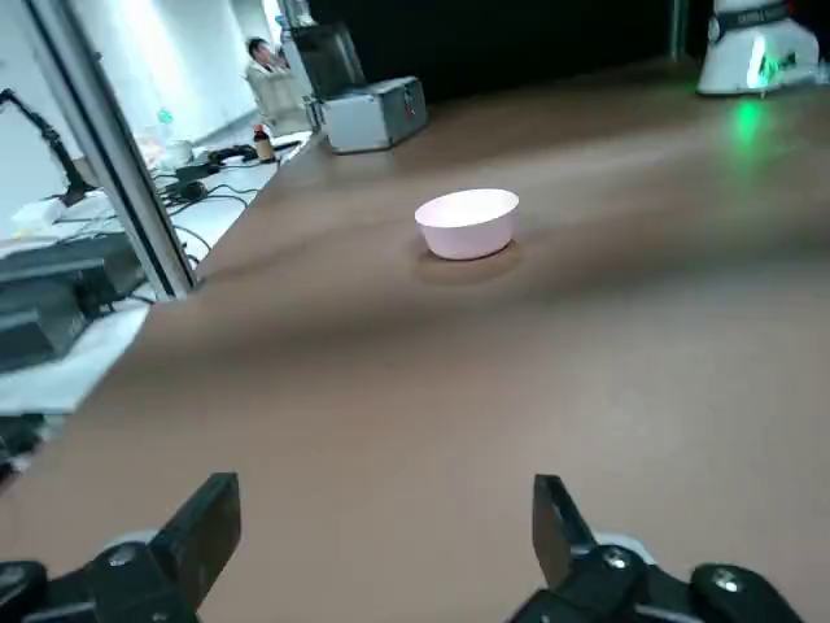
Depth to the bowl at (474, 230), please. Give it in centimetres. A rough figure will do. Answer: About 54cm
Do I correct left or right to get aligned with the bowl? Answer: Right
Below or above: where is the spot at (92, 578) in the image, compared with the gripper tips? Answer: Below
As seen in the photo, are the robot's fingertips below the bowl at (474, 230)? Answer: Yes
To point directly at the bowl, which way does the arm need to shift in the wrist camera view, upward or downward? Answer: Up
